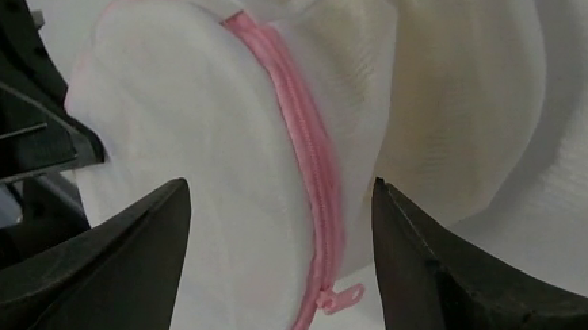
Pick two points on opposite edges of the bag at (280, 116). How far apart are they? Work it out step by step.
Real size ≈ 21.0 cm
Edges: (72, 79), (517, 159)
Apparent size = √((517 − 72)² + (159 − 79)²) = 452 px
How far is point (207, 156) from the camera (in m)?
0.196
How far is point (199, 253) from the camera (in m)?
0.214
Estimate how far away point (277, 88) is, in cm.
16.4
